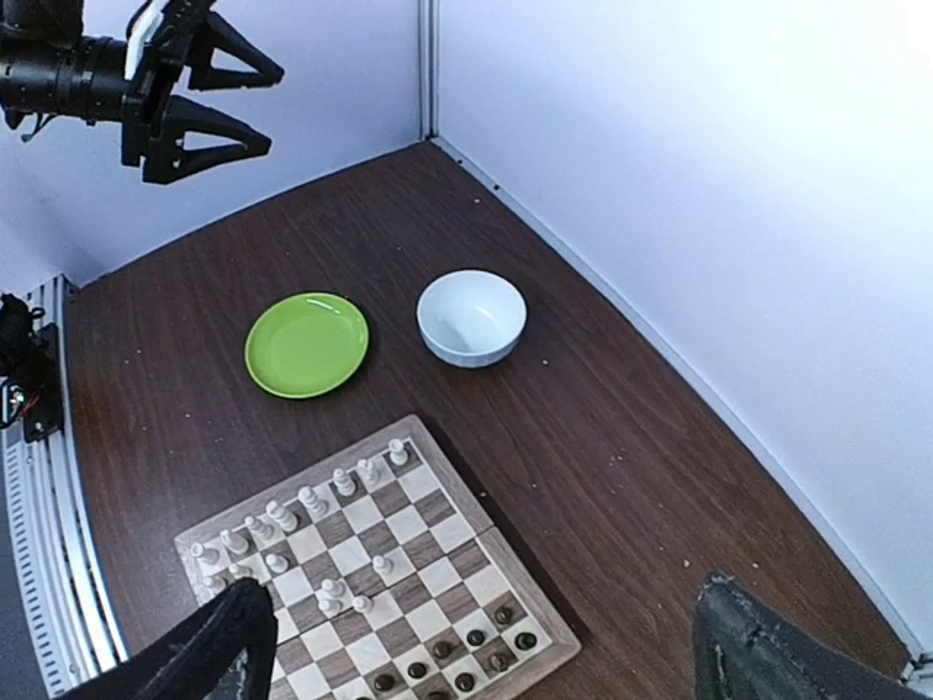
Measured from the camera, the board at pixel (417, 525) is 43.7 cm away.
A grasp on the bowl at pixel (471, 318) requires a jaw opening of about 12.0 cm.
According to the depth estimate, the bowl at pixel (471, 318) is 58.4 cm from the camera.
